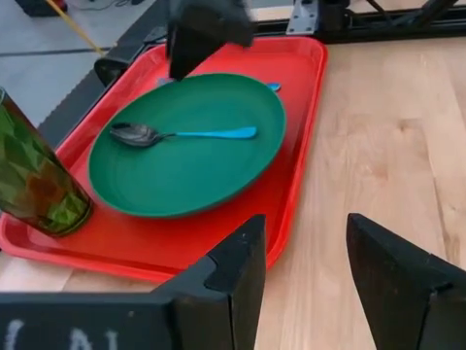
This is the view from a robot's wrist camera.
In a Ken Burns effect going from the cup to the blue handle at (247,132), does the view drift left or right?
right

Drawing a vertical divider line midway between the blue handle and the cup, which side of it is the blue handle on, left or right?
right

